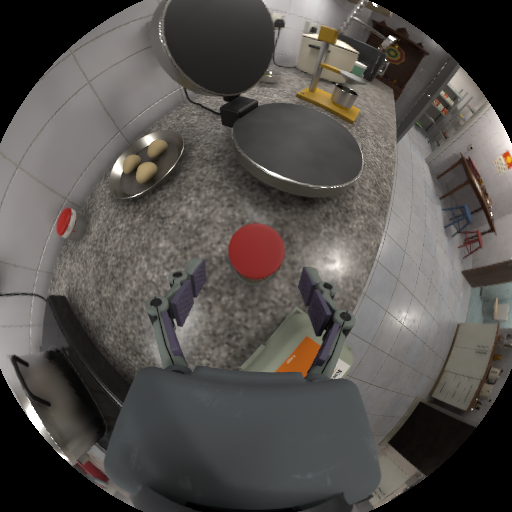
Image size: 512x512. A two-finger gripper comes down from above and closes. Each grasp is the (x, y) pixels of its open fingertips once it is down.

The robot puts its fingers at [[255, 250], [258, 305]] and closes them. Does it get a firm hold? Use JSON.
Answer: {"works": false, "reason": "finger_hits_object"}

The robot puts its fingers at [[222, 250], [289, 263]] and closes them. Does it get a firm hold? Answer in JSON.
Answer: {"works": true}

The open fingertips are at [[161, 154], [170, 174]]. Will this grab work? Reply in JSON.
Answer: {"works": false, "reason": "misses"}

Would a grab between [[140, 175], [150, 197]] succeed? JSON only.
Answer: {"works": false, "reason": "blocked"}

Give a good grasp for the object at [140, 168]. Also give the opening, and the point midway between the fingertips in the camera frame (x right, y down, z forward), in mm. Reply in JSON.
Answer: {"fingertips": [[136, 187], [162, 164]], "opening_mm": 65, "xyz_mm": [-196, -147, 241]}

